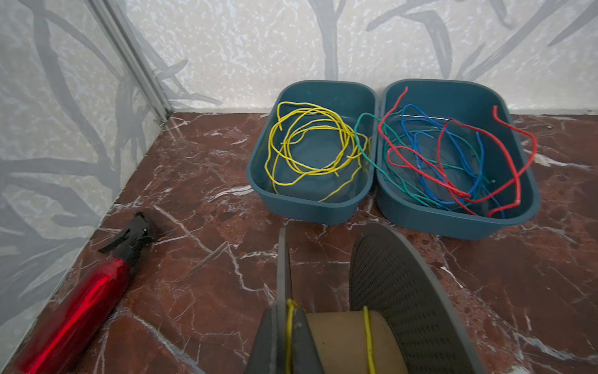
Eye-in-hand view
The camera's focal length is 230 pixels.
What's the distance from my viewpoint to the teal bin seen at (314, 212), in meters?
0.29 m
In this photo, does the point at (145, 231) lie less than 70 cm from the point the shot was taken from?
yes
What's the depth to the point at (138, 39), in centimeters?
44 cm
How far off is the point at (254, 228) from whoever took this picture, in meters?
0.34 m
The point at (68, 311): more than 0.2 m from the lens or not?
yes
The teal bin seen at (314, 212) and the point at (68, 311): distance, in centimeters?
30 cm
